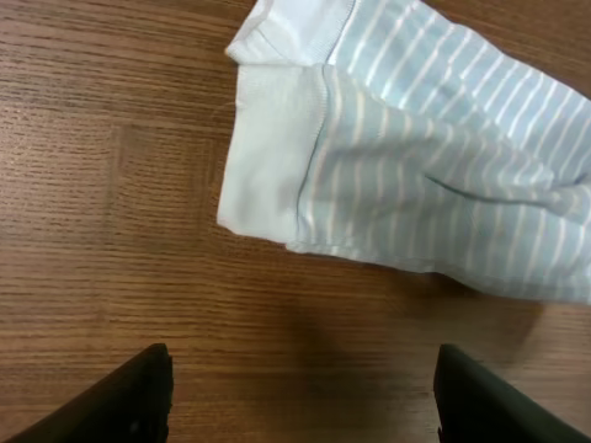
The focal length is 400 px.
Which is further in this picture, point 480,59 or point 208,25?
point 480,59

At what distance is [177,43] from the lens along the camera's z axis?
16.1 cm

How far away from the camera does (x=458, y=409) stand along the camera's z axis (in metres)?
0.080

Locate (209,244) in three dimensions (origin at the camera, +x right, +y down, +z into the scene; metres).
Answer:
(-0.037, 0.010, 0.173)

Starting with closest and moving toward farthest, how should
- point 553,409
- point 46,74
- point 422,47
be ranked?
point 46,74 < point 422,47 < point 553,409

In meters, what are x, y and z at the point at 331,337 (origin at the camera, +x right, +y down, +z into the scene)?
(0.017, 0.056, 0.191)

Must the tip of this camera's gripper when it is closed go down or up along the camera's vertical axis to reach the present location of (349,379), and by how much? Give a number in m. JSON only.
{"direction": "down", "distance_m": 0.044}

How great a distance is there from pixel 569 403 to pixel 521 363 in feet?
0.157

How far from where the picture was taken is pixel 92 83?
0.512 ft

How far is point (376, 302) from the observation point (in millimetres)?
194

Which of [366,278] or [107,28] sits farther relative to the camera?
[366,278]

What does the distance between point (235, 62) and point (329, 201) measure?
0.071 meters

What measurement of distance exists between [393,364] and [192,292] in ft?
0.349

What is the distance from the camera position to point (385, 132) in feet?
0.569

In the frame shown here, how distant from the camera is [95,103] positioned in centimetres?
15.7

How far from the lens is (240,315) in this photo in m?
0.180

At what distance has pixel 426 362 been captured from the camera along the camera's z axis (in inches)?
8.06

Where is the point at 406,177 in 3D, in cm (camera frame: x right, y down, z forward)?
(5.2, -2.0, 18.4)

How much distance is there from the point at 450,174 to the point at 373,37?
72 millimetres

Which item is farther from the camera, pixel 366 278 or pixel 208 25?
pixel 366 278

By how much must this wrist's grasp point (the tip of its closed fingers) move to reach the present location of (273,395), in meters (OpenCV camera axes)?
(-0.012, 0.048, 0.093)

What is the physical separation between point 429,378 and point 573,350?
0.095 m

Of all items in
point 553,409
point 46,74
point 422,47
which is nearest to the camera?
point 46,74

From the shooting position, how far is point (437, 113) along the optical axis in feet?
0.616

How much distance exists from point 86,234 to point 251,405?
105 millimetres

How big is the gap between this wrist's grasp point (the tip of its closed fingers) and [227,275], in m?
0.088

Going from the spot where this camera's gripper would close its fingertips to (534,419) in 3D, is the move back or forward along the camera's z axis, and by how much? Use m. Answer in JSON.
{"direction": "back", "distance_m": 0.036}
